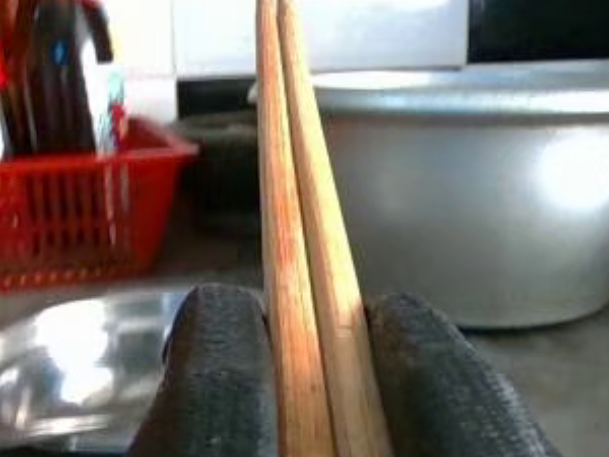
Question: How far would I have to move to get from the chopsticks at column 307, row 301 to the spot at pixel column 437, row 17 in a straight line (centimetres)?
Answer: Roughly 72.5 cm.

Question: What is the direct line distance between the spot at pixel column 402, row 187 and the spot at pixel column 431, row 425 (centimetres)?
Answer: Roughly 33.3 cm.

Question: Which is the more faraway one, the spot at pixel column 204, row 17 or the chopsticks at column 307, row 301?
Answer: The spot at pixel column 204, row 17.

